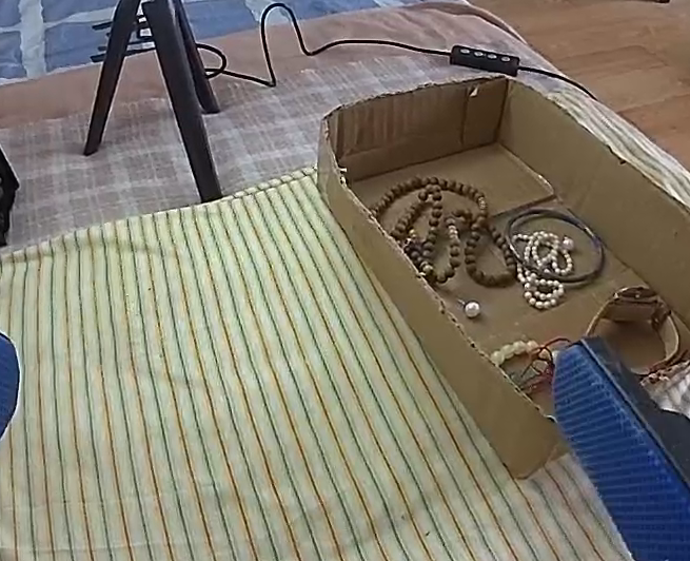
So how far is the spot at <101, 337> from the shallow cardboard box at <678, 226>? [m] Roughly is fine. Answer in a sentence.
Between the spot at <101, 337> and the shallow cardboard box at <678, 226>, the distance is 0.36 meters.
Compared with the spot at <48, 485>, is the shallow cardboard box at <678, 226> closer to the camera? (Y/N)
N
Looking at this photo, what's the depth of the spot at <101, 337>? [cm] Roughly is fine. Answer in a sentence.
Looking through the camera, the spot at <101, 337> is about 36 centimeters away.
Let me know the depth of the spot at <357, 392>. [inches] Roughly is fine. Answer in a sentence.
Measured from the camera, the spot at <357, 392> is 14 inches away.
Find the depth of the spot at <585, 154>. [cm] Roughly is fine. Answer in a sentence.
Relative to the camera, the spot at <585, 154> sits at a depth of 42 centimeters.
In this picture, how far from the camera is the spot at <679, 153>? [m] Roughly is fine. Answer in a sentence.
In camera coordinates, the spot at <679, 153> has a depth of 1.09 meters.
